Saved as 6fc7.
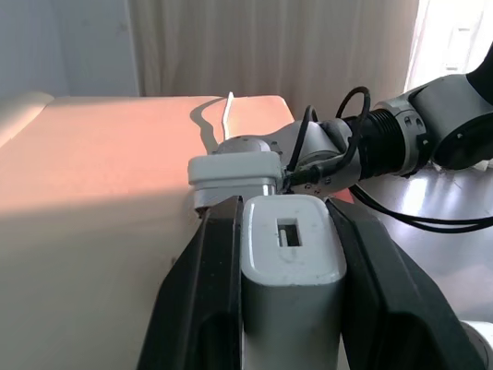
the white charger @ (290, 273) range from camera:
2.8 in
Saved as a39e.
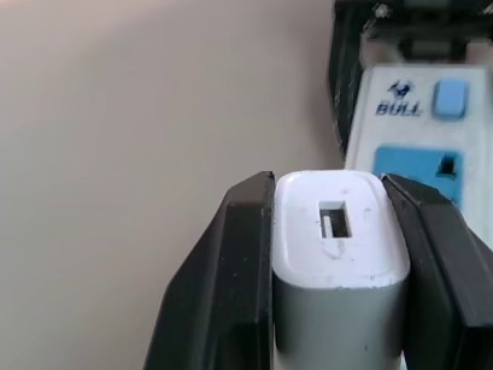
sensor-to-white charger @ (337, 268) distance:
2.9 in
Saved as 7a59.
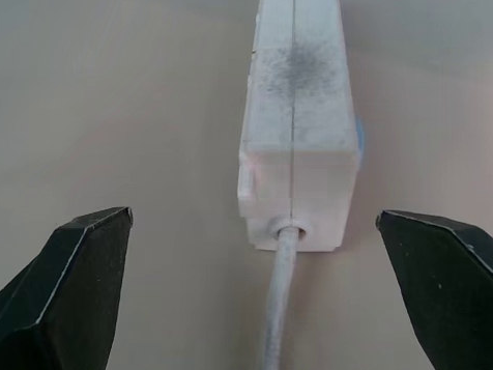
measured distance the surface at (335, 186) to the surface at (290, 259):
1.2 in
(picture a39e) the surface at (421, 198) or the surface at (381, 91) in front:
the surface at (421, 198)
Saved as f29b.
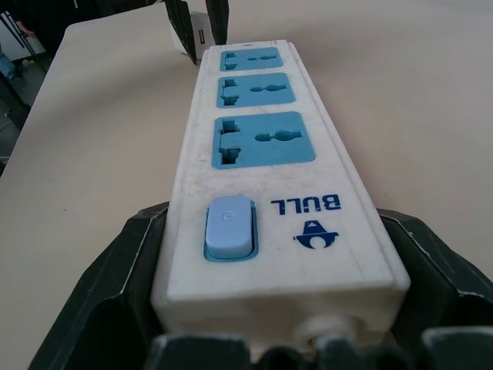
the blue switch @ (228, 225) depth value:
2.7 in
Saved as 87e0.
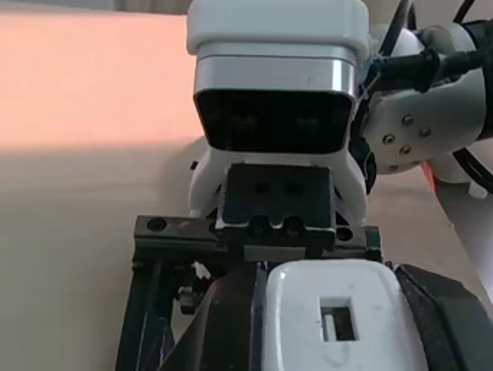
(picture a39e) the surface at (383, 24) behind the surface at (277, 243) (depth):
5.1 in
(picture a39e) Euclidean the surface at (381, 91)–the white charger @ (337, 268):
5.1 in
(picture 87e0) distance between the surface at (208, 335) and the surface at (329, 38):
3.6 in
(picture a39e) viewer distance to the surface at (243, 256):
2.8 in
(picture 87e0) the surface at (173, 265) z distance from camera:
7.0 in
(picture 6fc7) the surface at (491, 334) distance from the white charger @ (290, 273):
14.6 in
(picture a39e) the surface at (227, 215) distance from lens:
3.2 in
